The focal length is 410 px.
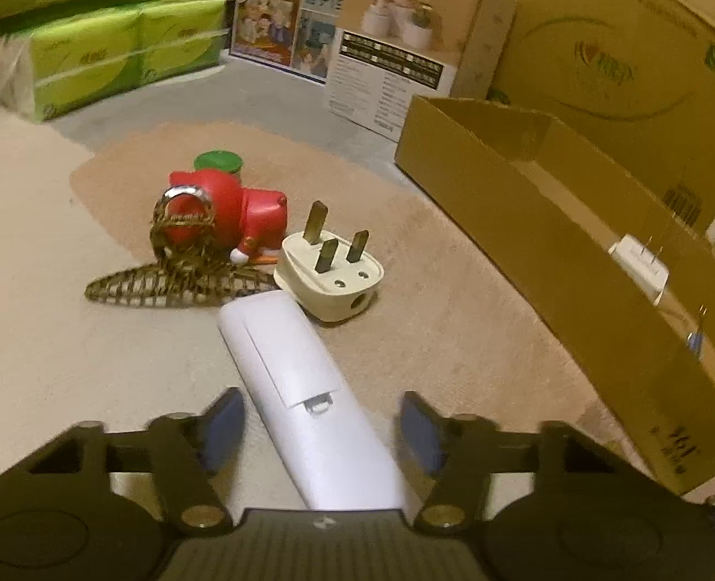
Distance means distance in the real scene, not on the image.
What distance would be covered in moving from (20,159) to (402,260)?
1.059ft

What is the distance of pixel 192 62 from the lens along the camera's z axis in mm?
420

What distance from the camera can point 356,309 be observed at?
0.206 metres

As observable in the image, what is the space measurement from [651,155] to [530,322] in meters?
0.309

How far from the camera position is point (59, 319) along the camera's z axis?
16.3 cm

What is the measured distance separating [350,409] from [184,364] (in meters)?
0.076

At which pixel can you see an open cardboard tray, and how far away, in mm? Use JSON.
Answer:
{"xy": [528, 225], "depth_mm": 239}

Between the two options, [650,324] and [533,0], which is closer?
[650,324]

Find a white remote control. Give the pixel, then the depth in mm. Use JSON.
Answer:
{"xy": [305, 385], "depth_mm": 156}

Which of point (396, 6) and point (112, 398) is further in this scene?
point (396, 6)

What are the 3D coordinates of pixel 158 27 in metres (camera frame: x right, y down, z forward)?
(-0.213, -0.295, 0.345)

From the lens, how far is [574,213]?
1.223ft

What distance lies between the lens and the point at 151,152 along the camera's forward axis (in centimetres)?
28.1

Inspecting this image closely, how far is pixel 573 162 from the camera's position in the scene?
39.5 cm

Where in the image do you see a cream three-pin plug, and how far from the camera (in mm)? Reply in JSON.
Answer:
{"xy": [332, 275], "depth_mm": 196}

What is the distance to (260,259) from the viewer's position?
0.719 feet

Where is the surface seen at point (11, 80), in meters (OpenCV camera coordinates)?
(-0.357, -0.227, 0.270)

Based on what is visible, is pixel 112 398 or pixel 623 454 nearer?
pixel 112 398

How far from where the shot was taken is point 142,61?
356 millimetres

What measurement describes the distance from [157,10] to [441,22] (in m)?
0.303

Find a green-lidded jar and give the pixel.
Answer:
[219,160]
